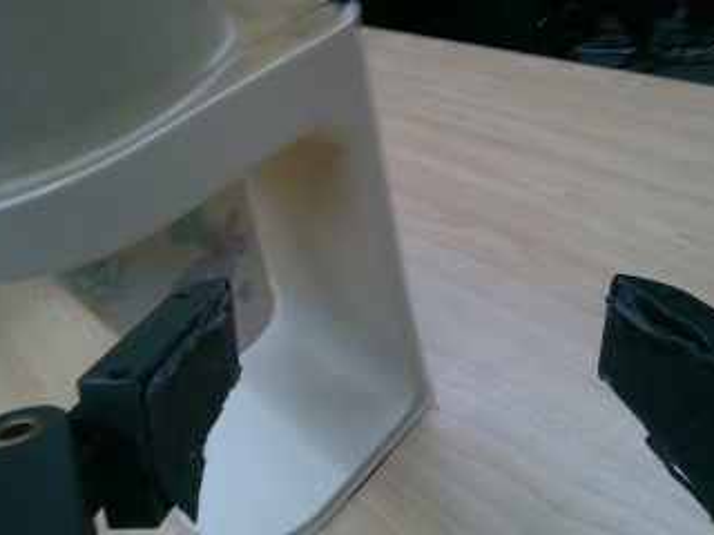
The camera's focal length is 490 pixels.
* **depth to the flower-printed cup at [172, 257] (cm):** 13.7
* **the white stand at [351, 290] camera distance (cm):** 21.0
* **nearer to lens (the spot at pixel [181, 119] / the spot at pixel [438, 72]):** spot at pixel [181, 119]
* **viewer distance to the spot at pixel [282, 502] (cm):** 21.3
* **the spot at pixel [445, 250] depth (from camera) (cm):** 31.1
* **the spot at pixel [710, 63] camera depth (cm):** 181.3
